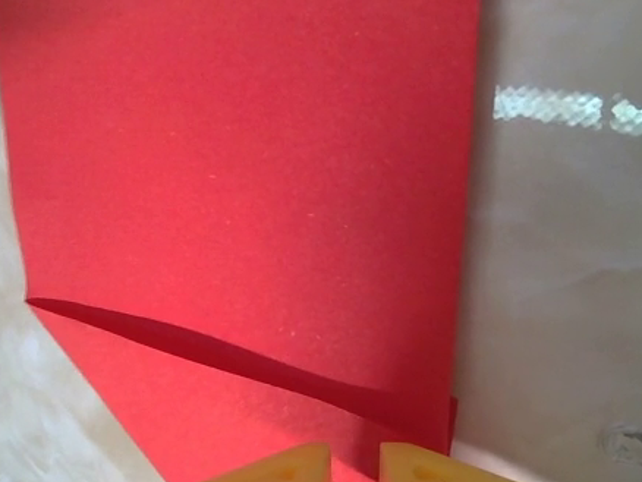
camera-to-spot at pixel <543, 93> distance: 8 centimeters.
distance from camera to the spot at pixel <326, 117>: 10 centimeters.
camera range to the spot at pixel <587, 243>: 8 centimeters.
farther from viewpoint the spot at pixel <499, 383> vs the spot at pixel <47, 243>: The spot at pixel <47, 243>.
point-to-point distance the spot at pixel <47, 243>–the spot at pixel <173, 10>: 8 centimeters.
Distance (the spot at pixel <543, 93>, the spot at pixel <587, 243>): 2 centimeters.
